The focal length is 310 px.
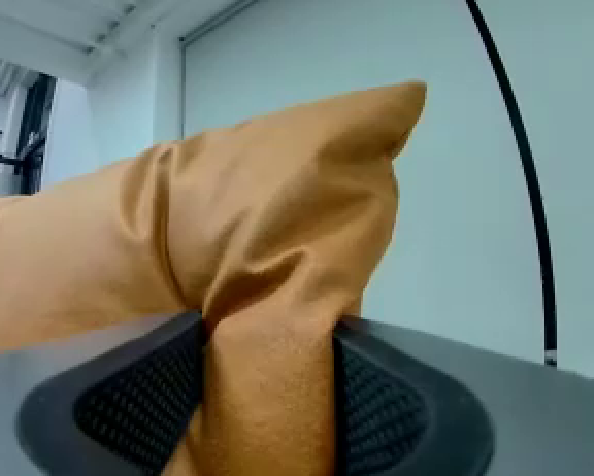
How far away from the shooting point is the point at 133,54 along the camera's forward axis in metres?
1.856

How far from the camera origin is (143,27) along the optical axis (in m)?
1.734

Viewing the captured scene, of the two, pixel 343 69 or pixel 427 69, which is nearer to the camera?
pixel 427 69

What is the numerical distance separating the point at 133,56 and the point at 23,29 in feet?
3.573

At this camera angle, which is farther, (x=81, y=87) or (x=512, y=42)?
(x=81, y=87)

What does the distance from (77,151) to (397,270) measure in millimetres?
2770

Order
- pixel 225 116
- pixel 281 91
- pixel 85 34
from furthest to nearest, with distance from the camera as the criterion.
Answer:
1. pixel 85 34
2. pixel 225 116
3. pixel 281 91

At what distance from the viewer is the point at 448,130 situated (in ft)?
3.495

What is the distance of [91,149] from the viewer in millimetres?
2144

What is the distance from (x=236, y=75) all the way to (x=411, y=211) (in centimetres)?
121.4

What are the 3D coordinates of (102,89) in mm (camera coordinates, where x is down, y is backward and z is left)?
(-1207, -2112, 1662)

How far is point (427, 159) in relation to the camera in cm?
111.2

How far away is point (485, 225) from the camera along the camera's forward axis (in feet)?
3.375

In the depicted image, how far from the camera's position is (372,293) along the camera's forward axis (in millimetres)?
1252

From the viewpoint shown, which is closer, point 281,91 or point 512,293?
point 512,293

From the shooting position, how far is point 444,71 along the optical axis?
1.046 m

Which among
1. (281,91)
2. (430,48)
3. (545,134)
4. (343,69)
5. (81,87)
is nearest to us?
(545,134)

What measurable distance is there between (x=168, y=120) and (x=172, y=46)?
596mm

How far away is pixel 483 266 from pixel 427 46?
0.864 m

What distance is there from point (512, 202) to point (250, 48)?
149.5 centimetres

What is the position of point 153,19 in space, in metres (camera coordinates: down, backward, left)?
(-1.494, -1.656, 0.989)

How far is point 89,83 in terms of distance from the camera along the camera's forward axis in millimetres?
2281

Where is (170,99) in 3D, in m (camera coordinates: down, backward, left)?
(-0.879, -1.765, 0.824)
